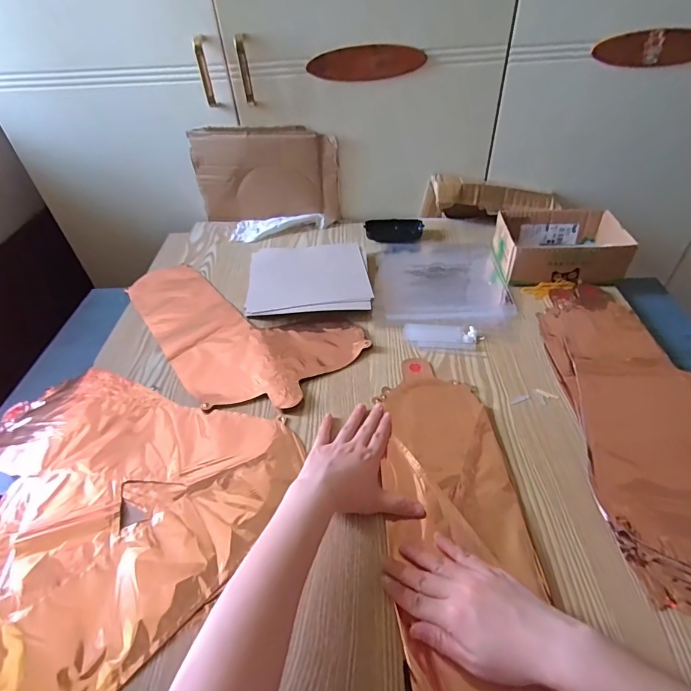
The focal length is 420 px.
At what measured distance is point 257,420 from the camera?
0.529 m

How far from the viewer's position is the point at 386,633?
1.180 ft

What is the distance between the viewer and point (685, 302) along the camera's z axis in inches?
40.84

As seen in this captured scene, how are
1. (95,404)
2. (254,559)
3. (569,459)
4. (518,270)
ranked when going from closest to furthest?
(254,559)
(569,459)
(95,404)
(518,270)

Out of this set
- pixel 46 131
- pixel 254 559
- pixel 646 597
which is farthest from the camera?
pixel 46 131

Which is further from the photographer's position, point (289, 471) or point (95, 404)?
point (95, 404)

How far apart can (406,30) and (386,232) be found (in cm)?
32.5

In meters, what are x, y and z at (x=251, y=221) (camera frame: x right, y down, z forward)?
(-0.198, -0.262, 0.888)

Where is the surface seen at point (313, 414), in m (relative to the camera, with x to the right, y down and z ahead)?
(-0.041, 0.087, 0.534)

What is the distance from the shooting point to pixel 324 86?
0.725 meters

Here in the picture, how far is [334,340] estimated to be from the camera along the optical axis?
2.022ft

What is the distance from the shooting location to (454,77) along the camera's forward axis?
28.72 inches

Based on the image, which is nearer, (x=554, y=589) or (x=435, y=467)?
(x=554, y=589)

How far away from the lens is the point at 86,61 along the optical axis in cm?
88.5

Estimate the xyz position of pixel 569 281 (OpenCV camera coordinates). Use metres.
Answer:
(0.363, -0.104, 0.682)

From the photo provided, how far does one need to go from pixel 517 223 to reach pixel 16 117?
100.3cm

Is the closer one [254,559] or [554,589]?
[254,559]

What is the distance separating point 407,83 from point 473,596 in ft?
2.522

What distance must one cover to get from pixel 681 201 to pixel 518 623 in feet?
3.327

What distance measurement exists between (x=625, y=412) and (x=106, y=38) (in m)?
1.167

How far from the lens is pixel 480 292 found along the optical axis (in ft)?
2.301

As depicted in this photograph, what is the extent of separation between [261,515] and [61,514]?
8.66 inches

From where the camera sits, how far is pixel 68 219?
99.9 cm
